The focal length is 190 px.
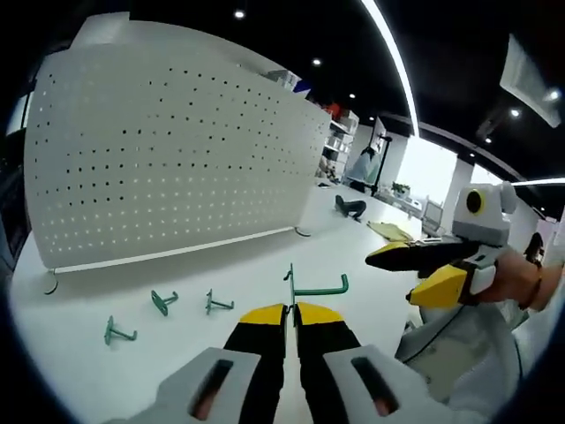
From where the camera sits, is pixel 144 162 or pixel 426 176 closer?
pixel 144 162

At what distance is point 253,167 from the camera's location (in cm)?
38.5

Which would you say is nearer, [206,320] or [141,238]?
[206,320]

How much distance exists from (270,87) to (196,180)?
0.237 m

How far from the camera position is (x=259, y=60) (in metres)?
2.367

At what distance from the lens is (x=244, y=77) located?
266mm

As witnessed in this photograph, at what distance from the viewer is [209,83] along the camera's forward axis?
23.2cm

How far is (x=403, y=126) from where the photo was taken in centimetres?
427.4

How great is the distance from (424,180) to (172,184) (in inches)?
223.10

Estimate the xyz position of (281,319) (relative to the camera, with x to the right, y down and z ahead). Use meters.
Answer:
(-0.003, 0.051, 0.083)

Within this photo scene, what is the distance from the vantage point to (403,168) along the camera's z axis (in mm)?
4455

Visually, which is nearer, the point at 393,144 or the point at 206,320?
the point at 206,320

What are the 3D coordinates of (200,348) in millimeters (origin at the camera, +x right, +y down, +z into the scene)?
(-110, 169, 176)

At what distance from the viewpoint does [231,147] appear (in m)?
0.326

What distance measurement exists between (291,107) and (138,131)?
32.3 cm

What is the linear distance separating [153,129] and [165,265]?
23.9 cm

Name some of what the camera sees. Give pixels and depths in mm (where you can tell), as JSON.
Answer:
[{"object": "green hook", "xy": [319, 291]}, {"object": "white desk", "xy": [80, 372]}, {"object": "white pegboard", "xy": [168, 150], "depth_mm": 242}]

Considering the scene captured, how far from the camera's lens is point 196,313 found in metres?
0.226
